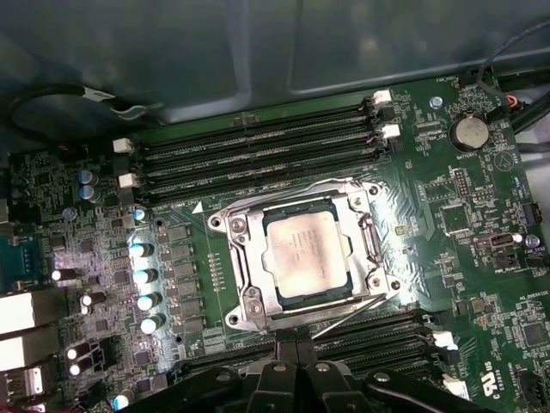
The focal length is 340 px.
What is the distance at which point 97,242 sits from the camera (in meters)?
0.194

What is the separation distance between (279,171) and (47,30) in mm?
123

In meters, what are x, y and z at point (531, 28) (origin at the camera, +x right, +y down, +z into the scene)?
(0.134, -0.094, 0.175)

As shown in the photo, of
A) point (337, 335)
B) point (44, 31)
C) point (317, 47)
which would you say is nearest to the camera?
point (44, 31)

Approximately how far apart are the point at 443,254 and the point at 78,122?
0.217 m

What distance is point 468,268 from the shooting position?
0.651 feet

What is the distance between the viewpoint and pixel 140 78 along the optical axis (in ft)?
0.522

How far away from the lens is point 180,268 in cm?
18.7

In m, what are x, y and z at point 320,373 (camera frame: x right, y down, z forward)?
(0.015, 0.051, 0.107)

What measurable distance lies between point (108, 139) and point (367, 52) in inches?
6.05

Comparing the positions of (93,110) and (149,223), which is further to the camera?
(149,223)

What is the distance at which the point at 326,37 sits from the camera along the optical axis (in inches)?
6.00

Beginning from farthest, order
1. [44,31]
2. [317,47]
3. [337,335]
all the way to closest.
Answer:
[337,335] → [317,47] → [44,31]

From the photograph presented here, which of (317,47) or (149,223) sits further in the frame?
(149,223)

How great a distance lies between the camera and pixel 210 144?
20.3 cm

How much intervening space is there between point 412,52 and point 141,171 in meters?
0.162

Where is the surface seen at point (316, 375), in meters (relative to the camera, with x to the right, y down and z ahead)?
(0.013, 0.051, 0.105)

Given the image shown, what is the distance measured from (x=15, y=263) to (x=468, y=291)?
0.255 metres

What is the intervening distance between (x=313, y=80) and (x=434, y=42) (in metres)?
0.065

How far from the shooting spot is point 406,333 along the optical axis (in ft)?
0.620

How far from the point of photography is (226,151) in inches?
7.87

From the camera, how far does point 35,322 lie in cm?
16.1
